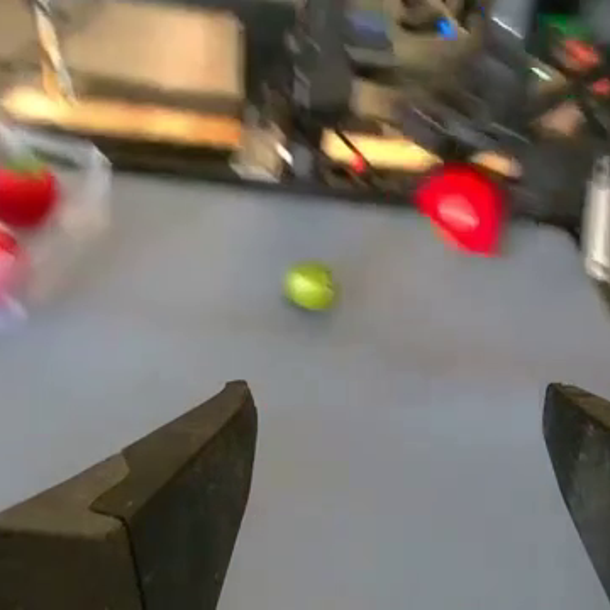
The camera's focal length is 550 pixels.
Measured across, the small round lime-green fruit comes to 4.7 cm.
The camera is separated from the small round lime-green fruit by 52.7 cm.
